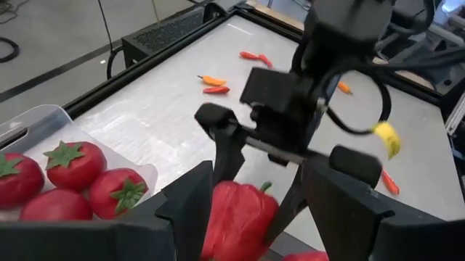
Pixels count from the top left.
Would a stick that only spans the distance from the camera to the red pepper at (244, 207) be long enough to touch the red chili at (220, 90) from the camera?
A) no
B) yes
A) no
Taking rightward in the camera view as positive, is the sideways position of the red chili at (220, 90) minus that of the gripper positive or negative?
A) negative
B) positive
A) negative
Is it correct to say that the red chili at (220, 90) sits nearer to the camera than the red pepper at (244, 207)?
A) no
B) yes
A) no
